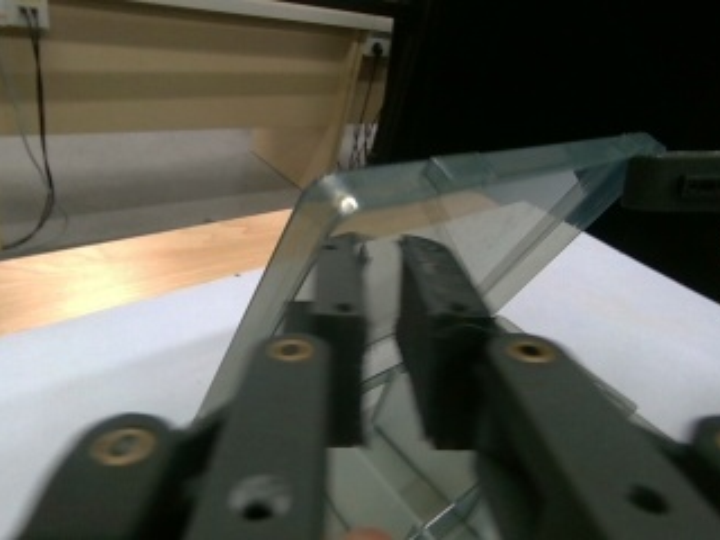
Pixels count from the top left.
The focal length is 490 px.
Looking at the spot at (257, 82) and the spot at (340, 352), what sits nearer the lens is the spot at (340, 352).
The distance from the camera to the spot at (102, 151) is 2.027m.
The spot at (493, 237) sits 0.190m from the camera.
distance from the spot at (493, 237) to the spot at (523, 266) is roughly 0.059m
The photo places the spot at (561, 163) at a depth of 0.182m.
The depth offset of the spot at (113, 109) relative to the spot at (523, 266) is 1.082m.
